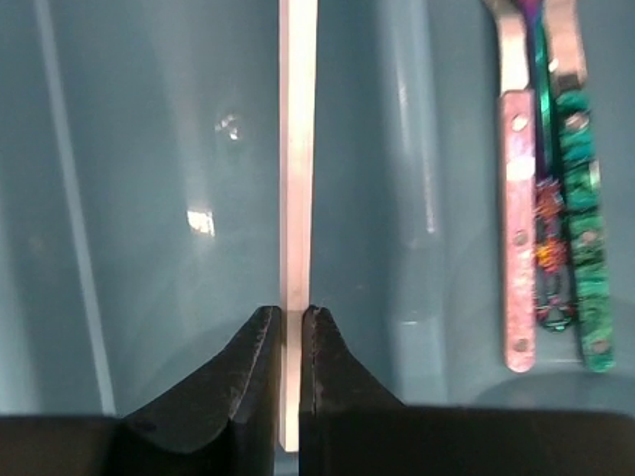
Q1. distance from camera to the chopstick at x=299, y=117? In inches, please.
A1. Looks like 4.3 in.

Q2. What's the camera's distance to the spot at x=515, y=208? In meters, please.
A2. Depth: 0.224 m.

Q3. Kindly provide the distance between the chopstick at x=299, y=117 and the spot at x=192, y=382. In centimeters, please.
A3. roughly 5.3 cm

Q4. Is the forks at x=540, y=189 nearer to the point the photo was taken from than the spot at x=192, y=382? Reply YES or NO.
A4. NO

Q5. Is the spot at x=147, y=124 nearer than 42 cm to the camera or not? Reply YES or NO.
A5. YES

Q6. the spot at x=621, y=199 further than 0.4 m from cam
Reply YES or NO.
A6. NO

